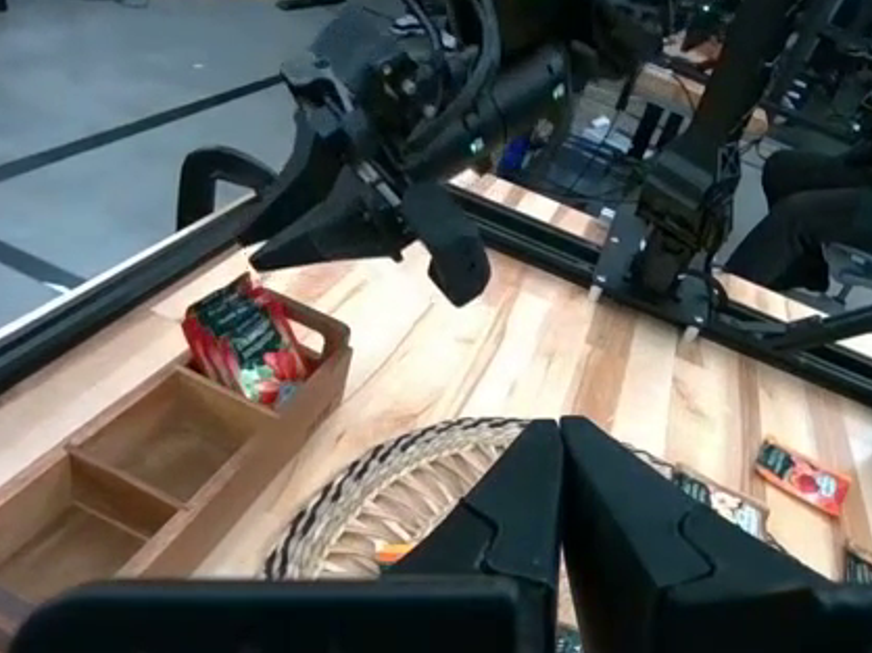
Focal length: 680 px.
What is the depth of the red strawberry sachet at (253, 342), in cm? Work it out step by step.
Actual span: about 6.4 cm
Edges: (198, 370), (288, 325)
Apparent span = sqrt((288 - 198)^2 + (370 - 325)^2) = 101 px
Distance = focal length * actual span / apparent span = 680 * 6.4 / 101 = 43.1 cm
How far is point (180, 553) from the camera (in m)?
0.324
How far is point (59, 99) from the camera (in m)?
2.559
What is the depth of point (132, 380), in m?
0.439
